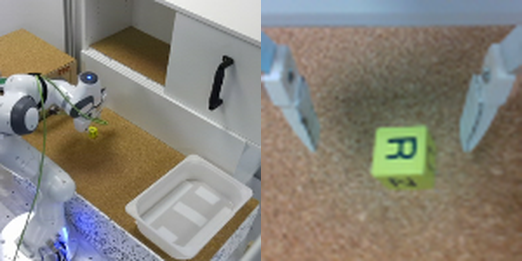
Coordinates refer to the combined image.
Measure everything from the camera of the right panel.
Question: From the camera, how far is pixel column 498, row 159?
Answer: Along the camera's viewing axis, pixel column 498, row 159 is 8.7 inches out.

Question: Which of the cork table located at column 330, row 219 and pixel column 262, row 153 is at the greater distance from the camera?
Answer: Seen from the camera, of the cork table located at column 330, row 219 and pixel column 262, row 153 the further one is pixel column 262, row 153.

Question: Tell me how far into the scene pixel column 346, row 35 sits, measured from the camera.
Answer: From the viewpoint of this photo, pixel column 346, row 35 is 12.3 inches away.

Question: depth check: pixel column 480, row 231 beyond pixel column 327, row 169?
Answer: No.

